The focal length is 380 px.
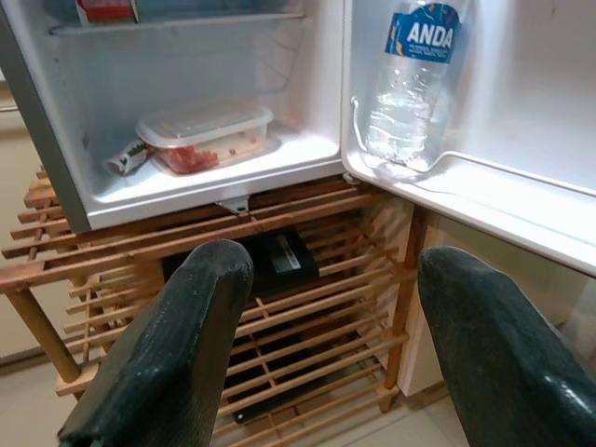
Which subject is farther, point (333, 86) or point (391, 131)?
point (333, 86)

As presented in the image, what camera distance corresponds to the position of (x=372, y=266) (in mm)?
768

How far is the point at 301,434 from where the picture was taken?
0.885m

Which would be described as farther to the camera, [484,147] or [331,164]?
[331,164]

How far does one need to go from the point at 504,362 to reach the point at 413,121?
1.175 feet

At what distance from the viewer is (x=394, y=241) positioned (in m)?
0.753

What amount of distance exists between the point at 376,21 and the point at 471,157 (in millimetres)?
171

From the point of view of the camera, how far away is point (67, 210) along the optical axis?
462 mm

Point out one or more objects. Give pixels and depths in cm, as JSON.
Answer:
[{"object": "container", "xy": [204, 135], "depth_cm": 53.5}]

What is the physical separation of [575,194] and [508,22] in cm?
16.1

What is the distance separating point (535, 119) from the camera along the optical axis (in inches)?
13.45

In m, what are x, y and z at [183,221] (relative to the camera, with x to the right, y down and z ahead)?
(-0.164, -0.002, 0.530)

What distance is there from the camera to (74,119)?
48.5 centimetres

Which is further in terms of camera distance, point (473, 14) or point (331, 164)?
point (331, 164)

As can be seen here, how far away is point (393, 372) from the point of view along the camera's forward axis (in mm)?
869

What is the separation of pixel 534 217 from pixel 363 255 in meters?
0.452

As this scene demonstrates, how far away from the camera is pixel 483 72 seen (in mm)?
362

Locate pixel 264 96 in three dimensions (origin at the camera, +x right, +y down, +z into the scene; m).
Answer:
(-0.068, -0.233, 0.699)
